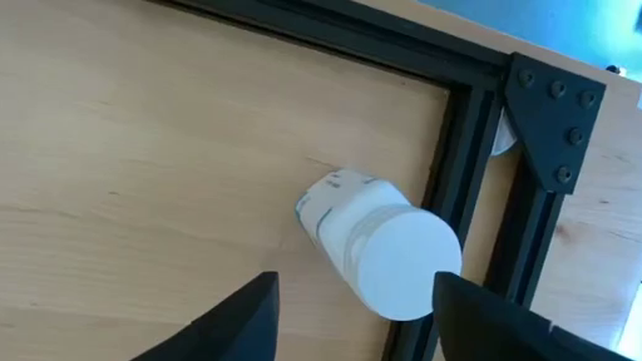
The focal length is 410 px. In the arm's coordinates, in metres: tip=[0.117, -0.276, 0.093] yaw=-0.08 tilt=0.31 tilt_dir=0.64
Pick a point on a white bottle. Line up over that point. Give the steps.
White bottle: at (389, 245)
Where the gripper would land: (308, 244)
Offset right in the image ~ 0.020 m
Offset up in the image ~ 0.007 m
Image right, in the arm's axes = (cos(yaw), sin(yaw)) = (cos(-0.08), sin(-0.08)) = (0.997, -0.080)
Image up, in the arm's axes = (-sin(yaw), cos(yaw)) = (0.080, 0.997)
Move = offset right * image right + offset up * image up = 0.020 * (0.997, -0.080) + 0.007 * (0.080, 0.997) = (0.021, 0.005) m
New position = tip + move = (0.117, -0.276) + (0.021, 0.005) = (0.138, -0.271) m
Distance to move = sqrt(0.021**2 + 0.005**2) = 0.022 m
Lined up before the move (within 0.02 m)? 0.022 >= 0.02, so no
